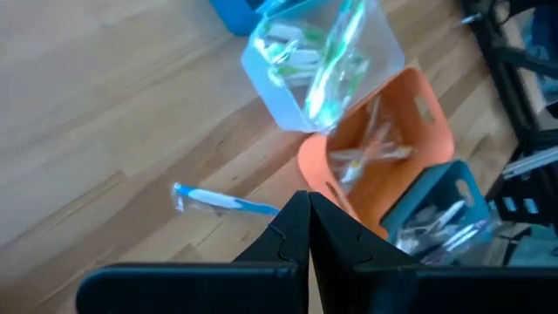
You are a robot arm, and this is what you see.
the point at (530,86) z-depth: 65.5 centimeters.
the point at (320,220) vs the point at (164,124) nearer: The point at (320,220).
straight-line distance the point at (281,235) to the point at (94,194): 25.6 centimeters.
